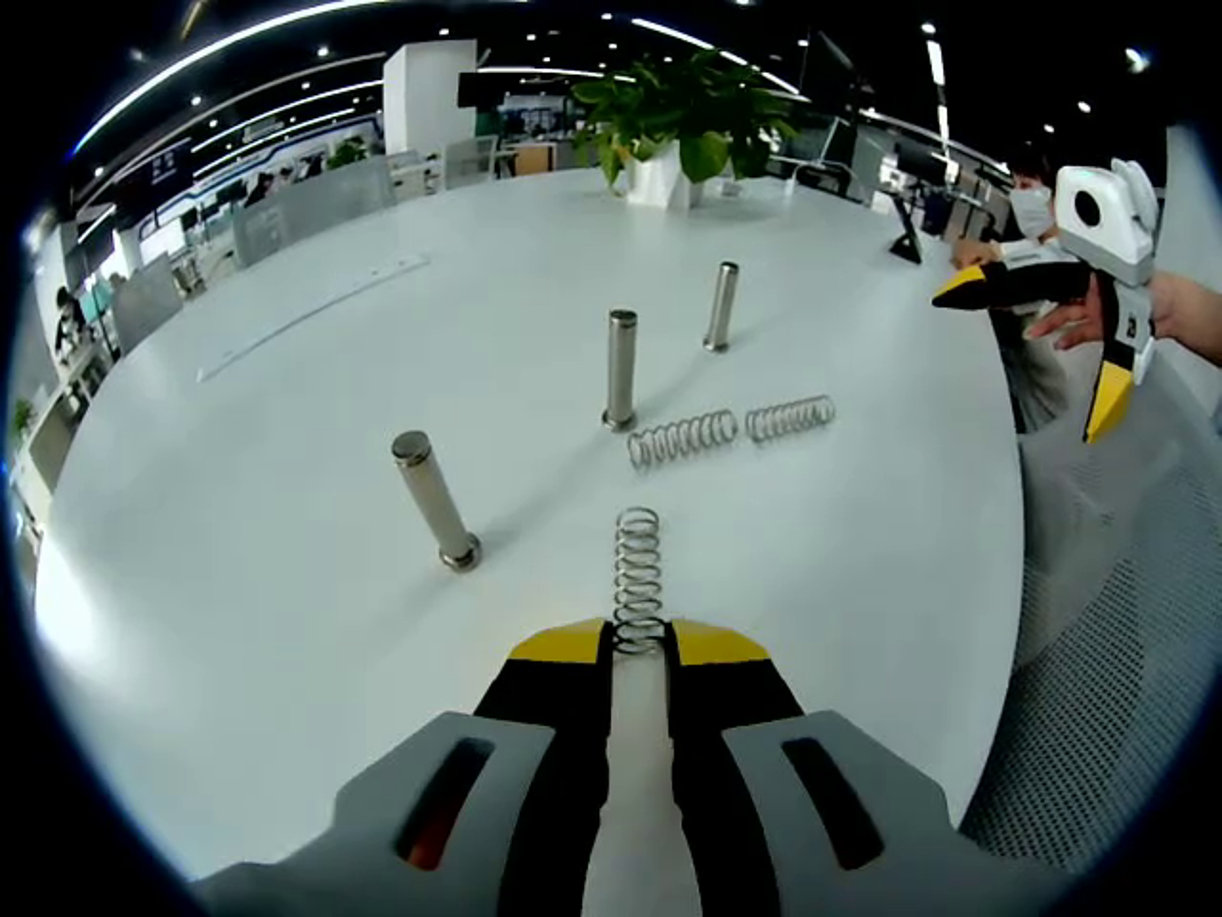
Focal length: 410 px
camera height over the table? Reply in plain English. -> The lens's height over the table is 132mm.
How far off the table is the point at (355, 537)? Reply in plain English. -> Relative to the table, the height of the point at (355, 537) is 0mm.
